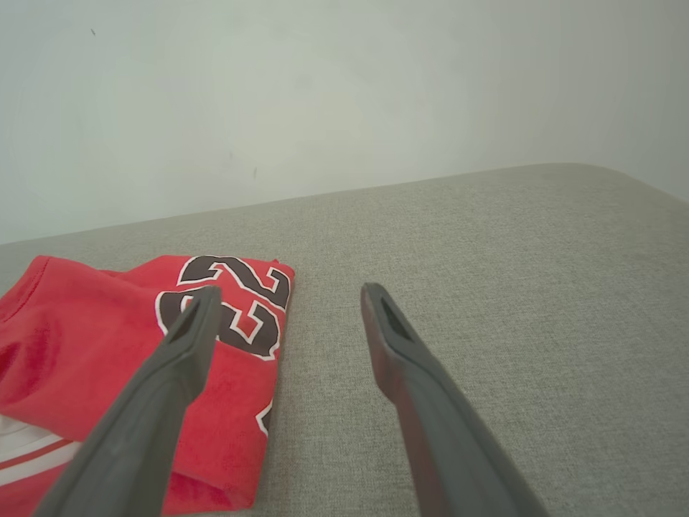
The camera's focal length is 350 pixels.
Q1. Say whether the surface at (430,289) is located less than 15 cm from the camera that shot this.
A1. no

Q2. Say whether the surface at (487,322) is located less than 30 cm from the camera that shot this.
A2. yes

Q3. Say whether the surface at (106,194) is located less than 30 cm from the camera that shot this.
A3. no

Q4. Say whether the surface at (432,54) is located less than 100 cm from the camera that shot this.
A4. yes

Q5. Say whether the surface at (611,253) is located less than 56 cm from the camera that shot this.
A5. yes

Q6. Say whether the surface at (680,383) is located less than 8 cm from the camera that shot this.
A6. no

